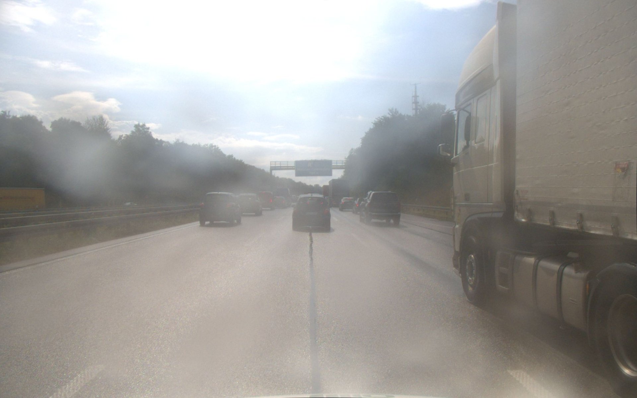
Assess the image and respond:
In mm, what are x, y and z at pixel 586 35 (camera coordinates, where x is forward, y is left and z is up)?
(4756, -2333, 1354)

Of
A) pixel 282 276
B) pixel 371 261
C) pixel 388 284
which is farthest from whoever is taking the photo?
pixel 371 261

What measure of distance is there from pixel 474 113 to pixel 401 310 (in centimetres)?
302

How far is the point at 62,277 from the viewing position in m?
9.80

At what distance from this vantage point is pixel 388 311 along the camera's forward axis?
713 cm

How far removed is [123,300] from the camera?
7.75 meters

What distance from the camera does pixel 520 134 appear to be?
6.76 metres

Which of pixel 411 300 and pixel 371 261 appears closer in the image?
pixel 411 300

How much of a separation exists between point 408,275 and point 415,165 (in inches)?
2400

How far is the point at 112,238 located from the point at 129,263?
7030 millimetres

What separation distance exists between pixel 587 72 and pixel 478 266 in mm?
3675

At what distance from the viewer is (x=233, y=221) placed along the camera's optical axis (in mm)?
26944

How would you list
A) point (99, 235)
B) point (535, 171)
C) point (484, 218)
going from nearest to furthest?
point (535, 171) → point (484, 218) → point (99, 235)

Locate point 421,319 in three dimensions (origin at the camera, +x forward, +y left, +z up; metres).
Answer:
(6.71, -1.23, -1.47)

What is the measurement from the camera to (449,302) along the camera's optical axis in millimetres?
7826

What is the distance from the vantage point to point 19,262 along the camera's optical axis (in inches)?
482

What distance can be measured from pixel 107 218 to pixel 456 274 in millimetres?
18001

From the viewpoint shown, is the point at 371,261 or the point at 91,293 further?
the point at 371,261

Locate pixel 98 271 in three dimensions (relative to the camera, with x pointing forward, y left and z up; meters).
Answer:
(10.73, 4.50, -1.44)

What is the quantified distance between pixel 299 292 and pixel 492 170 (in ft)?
11.3

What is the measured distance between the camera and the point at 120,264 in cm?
1196

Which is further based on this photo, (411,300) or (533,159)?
(411,300)

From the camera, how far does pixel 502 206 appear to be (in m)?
6.75
